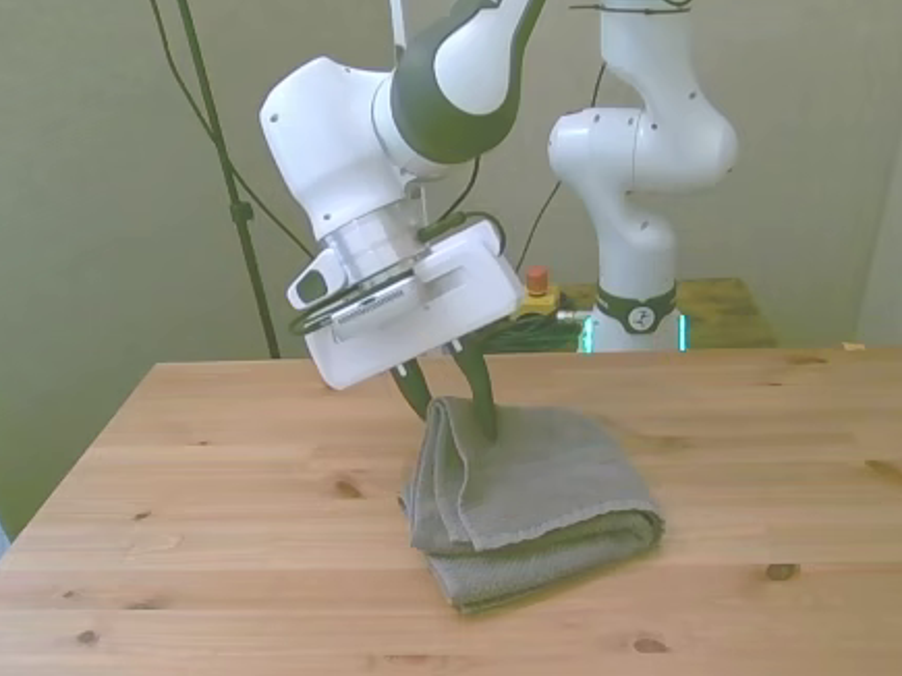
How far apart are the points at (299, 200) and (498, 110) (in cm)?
18.5
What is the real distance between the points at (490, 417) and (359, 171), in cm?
23.8
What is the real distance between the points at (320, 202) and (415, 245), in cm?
8.4
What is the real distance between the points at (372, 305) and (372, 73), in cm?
19.6
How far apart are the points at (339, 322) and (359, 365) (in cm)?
4.3
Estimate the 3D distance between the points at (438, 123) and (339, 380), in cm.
25.2
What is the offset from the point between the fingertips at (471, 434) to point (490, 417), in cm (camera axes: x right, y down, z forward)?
1.8, -1.6, -2.2
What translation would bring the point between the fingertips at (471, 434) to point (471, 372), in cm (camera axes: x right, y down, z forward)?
0.2, -5.6, -3.4
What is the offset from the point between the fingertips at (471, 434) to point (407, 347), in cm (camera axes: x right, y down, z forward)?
-5.5, -7.8, -3.8
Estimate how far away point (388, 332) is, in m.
0.722
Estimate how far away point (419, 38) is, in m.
0.615
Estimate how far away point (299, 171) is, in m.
0.662
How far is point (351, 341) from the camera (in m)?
0.732
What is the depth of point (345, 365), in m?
0.741
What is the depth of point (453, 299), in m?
0.701
